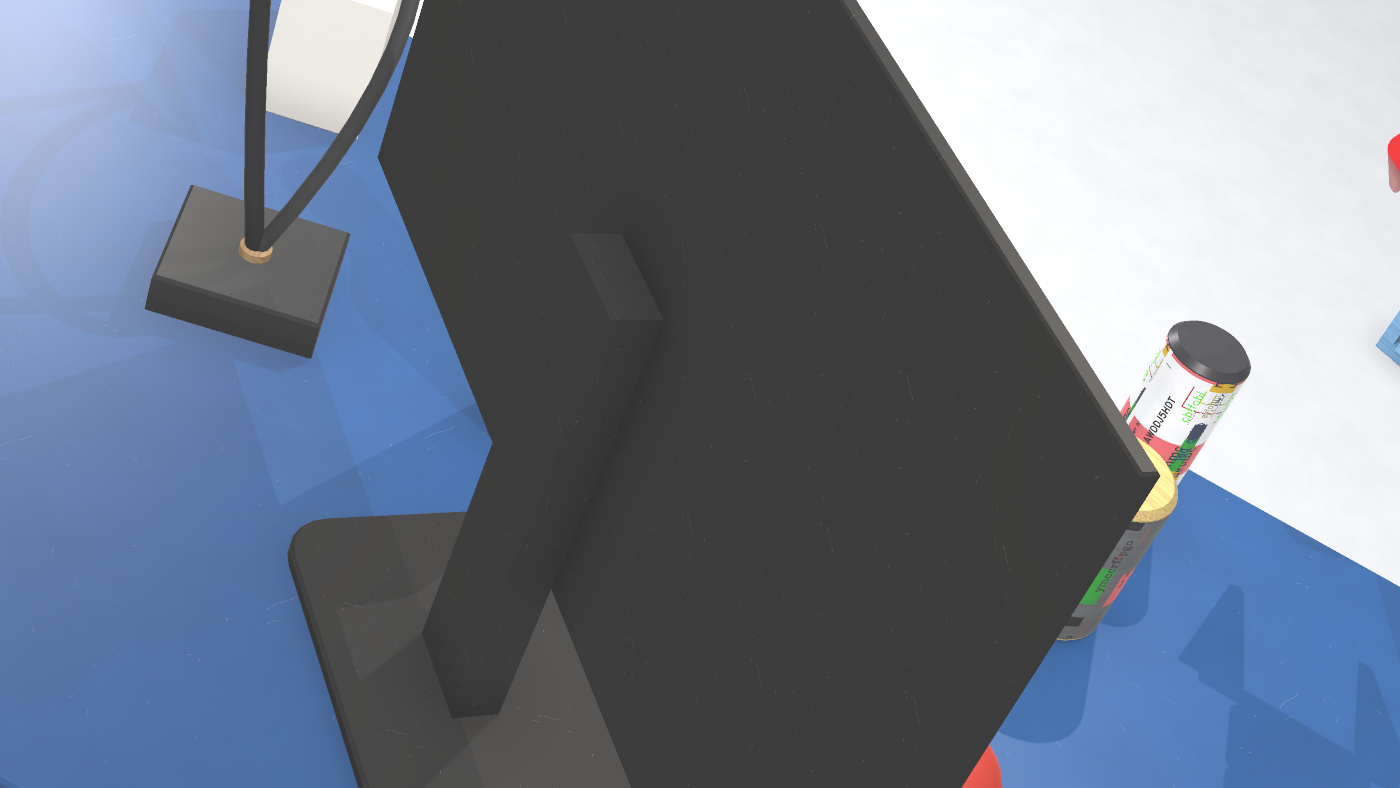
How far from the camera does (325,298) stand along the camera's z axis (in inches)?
52.27

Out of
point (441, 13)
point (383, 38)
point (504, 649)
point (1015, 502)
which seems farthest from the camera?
point (383, 38)

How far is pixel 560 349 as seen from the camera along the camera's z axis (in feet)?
3.394

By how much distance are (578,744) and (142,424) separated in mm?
295

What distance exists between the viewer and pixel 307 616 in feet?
3.881

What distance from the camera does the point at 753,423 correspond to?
0.935 meters

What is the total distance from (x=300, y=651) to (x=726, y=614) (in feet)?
0.990

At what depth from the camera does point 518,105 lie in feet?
3.726

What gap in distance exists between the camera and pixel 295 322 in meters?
1.309

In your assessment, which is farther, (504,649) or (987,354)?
(504,649)

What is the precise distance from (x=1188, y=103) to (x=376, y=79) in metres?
2.020

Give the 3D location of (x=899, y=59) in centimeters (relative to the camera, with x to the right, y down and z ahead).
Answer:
(25.2, -42.2, 296.2)

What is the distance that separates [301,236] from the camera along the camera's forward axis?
4.462 feet

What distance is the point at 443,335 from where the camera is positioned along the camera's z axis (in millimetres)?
1379

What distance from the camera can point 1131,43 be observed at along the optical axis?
3188mm

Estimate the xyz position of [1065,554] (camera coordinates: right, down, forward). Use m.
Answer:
(0.117, 0.052, 0.754)

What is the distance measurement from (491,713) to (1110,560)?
0.367m

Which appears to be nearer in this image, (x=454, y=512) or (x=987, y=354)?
(x=987, y=354)

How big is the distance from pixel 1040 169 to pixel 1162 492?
1.615m

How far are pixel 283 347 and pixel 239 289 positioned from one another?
41mm

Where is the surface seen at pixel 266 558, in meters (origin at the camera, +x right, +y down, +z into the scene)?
(-0.223, 0.085, 1.210)

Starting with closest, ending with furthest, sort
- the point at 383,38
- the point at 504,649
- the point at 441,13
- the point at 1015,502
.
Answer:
the point at 1015,502 → the point at 504,649 → the point at 441,13 → the point at 383,38

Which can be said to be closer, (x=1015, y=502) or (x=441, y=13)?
(x=1015, y=502)
